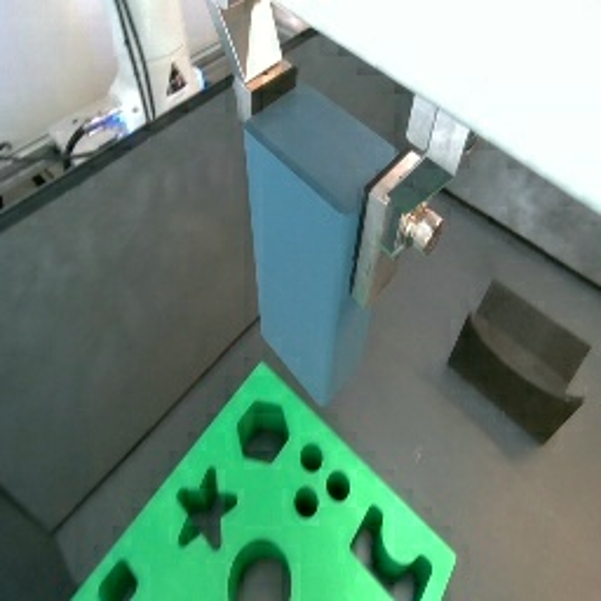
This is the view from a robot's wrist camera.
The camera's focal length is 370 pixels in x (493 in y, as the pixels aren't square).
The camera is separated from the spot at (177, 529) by 32.2 centimeters.
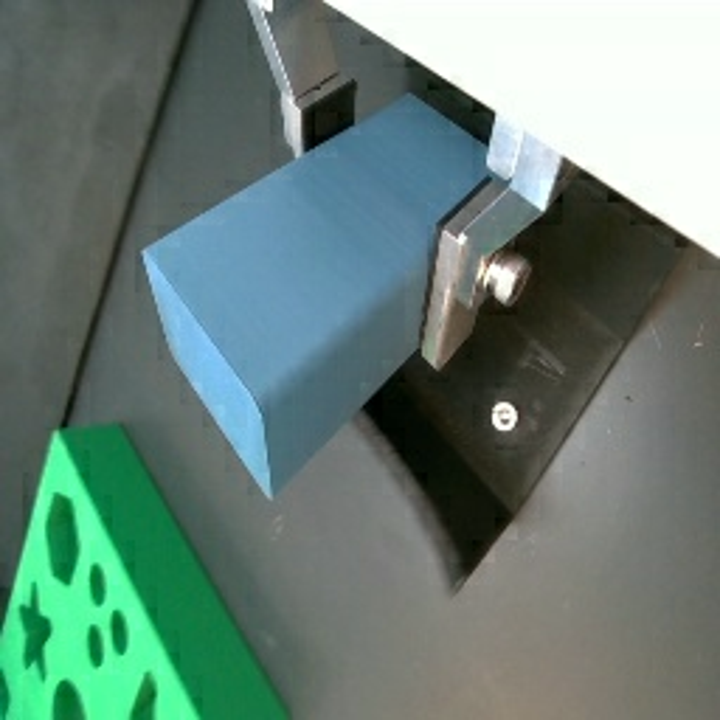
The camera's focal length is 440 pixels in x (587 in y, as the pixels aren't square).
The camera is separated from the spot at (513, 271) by 11.2 centimeters.
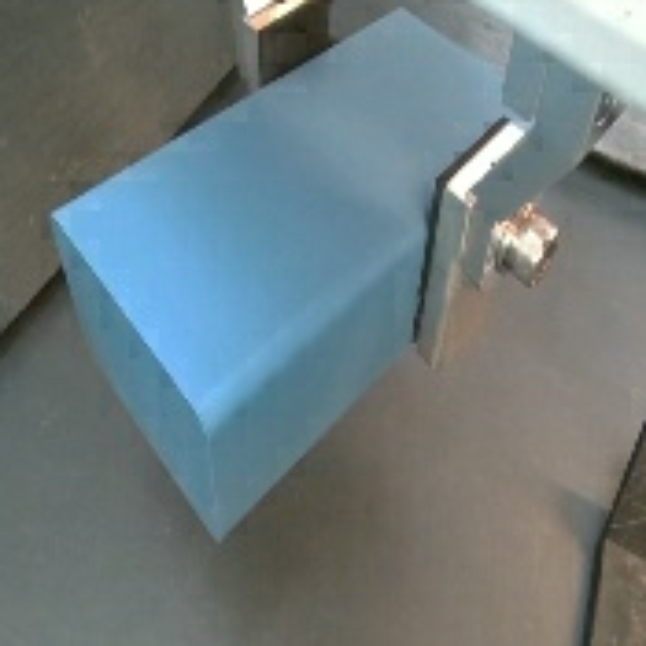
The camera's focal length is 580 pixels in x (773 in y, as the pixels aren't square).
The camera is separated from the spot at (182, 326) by 10.9 centimeters.
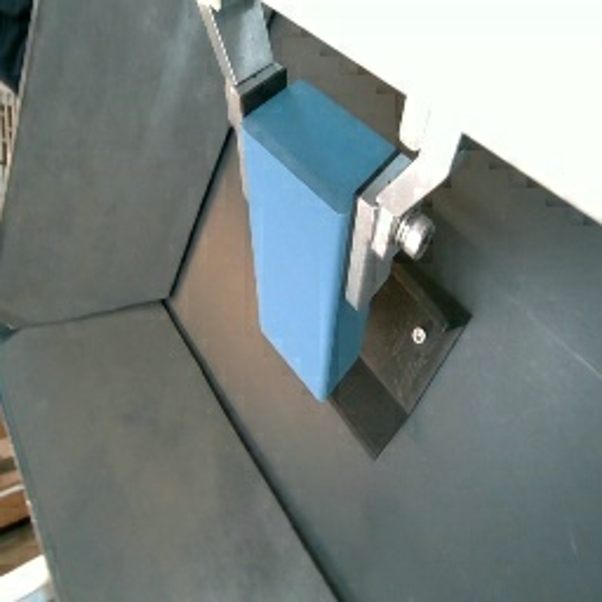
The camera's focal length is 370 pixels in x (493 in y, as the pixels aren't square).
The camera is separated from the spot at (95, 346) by 46.5 centimeters.
